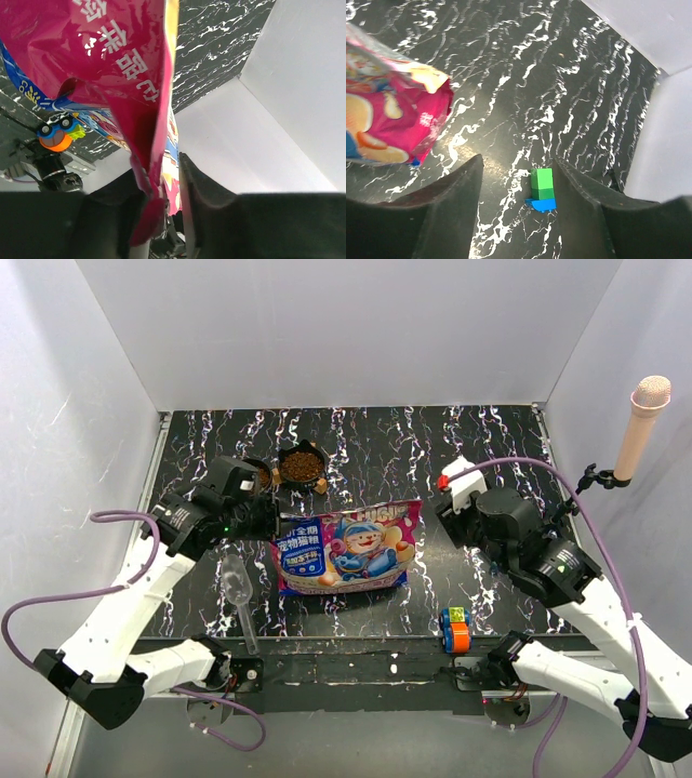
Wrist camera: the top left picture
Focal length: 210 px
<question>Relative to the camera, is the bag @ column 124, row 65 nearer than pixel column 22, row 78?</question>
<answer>yep</answer>
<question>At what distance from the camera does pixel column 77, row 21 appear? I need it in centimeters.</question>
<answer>About 11.0 cm from the camera.</answer>
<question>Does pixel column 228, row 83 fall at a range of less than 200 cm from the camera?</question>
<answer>yep</answer>
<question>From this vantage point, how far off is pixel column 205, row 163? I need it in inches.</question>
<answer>The camera is 33.1 in from pixel column 205, row 163.</answer>
